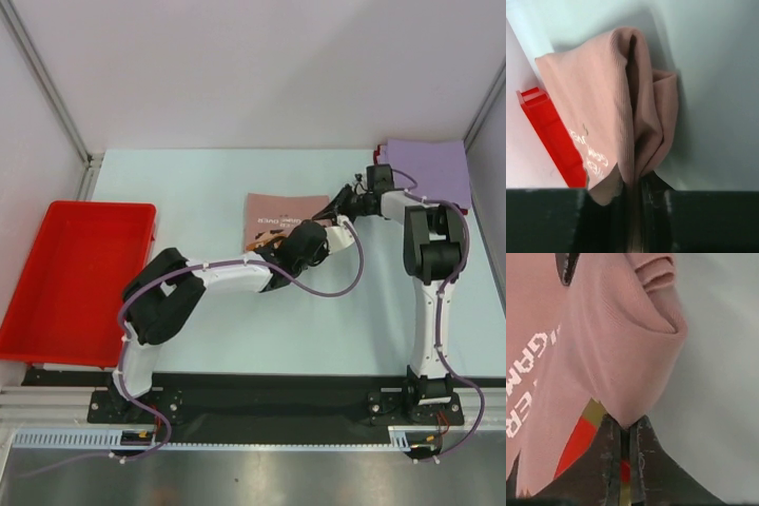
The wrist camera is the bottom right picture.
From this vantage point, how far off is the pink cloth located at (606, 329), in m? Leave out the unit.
0.121
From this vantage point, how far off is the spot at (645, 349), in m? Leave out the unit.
0.119
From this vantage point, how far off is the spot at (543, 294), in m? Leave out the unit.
0.241
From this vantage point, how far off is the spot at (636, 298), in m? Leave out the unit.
0.124
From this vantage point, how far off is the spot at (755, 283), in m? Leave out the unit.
0.206
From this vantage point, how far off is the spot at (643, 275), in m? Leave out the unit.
0.132
